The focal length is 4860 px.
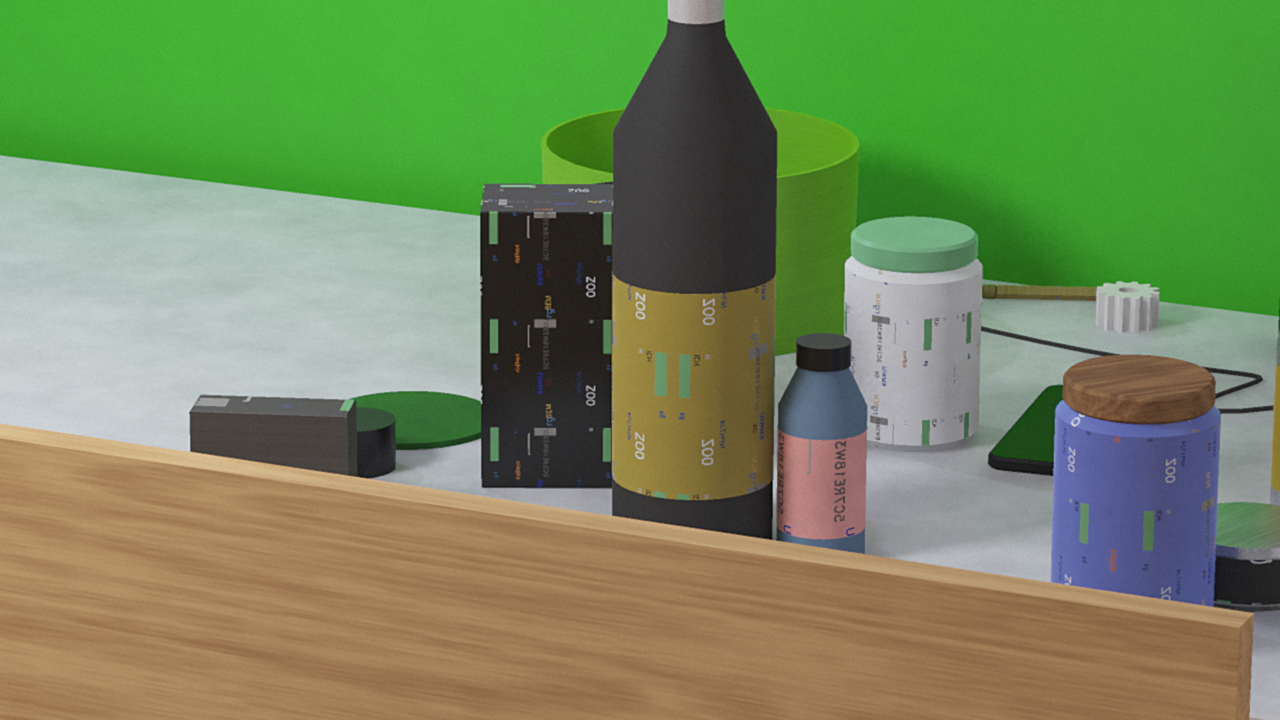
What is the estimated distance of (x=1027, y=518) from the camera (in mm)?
2709

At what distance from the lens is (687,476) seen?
2608mm

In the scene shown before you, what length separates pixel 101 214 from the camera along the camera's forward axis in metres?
3.321

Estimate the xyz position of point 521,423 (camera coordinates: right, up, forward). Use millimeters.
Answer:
(-67, -36, 2745)

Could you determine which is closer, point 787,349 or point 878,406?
point 878,406

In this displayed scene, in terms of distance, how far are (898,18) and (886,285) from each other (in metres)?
0.433

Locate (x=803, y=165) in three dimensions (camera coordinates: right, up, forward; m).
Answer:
(0.105, 0.125, 3.129)

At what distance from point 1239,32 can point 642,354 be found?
653 millimetres

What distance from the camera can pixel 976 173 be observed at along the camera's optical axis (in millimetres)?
3191

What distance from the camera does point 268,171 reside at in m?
3.419

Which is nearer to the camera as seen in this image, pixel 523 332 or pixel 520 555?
pixel 520 555

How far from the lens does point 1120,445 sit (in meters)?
2.460

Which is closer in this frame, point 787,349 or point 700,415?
point 700,415

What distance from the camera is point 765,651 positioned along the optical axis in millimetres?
2150

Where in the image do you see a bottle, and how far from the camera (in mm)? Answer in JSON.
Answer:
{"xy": [694, 287], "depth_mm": 2577}

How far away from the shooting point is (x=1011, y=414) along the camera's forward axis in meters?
2.894

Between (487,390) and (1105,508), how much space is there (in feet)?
1.387

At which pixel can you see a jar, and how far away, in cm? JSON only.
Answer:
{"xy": [915, 330], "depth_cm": 279.6}

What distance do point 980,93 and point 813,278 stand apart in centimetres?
23.6
